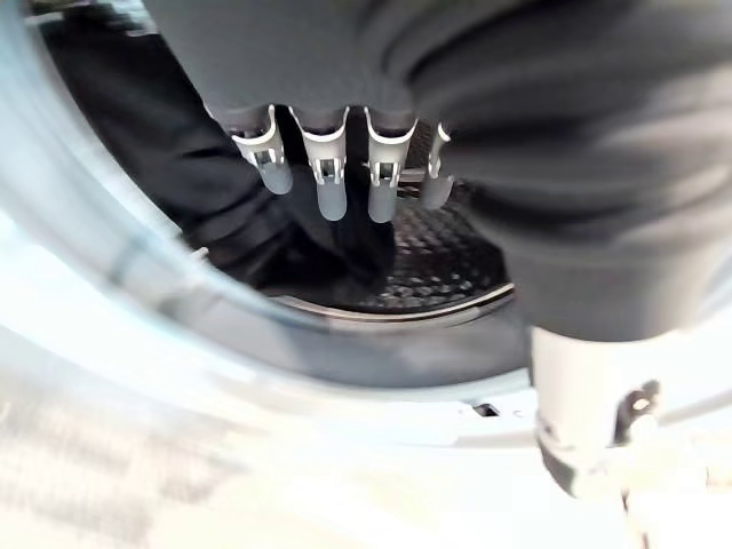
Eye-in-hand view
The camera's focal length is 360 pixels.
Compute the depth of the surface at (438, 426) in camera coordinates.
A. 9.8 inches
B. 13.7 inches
A
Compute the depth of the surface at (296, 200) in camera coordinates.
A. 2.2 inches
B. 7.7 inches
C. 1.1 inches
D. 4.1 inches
B
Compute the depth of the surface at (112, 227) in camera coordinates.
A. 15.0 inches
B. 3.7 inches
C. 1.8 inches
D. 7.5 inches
D
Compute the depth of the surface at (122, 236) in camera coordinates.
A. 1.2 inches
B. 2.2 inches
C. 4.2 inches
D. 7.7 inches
D
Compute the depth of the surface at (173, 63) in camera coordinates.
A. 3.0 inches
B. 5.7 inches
B
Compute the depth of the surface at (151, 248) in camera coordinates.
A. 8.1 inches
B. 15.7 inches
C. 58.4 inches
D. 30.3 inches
A
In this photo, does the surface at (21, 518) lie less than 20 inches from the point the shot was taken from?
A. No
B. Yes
B
